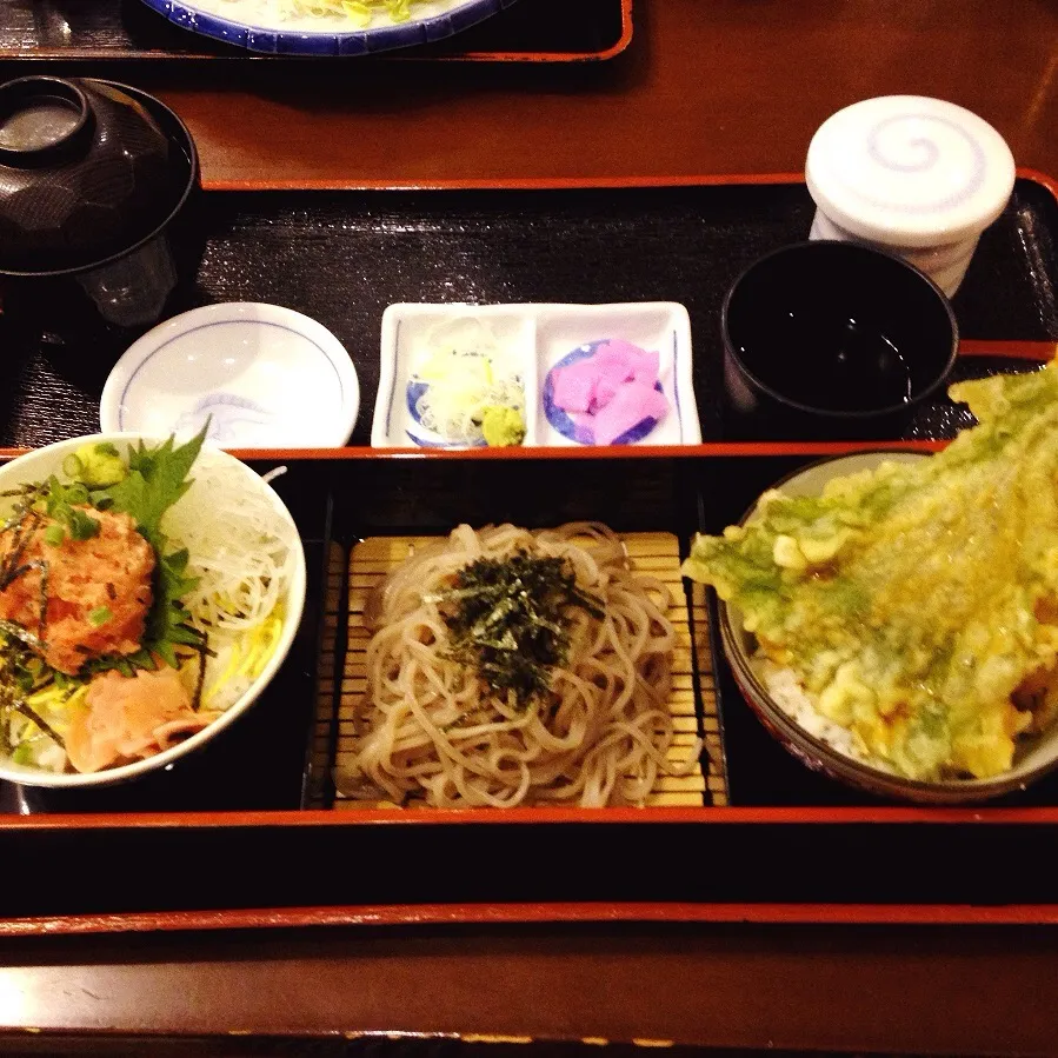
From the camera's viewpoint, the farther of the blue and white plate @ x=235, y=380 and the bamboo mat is the blue and white plate.
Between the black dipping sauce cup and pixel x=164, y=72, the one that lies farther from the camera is pixel x=164, y=72.
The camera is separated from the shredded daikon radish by 18 inches.
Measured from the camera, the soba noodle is 17 inches away.
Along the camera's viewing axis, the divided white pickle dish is 21 inches out.
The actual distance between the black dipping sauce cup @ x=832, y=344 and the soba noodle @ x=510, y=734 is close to 7 inches.
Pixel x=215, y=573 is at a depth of 18 inches.
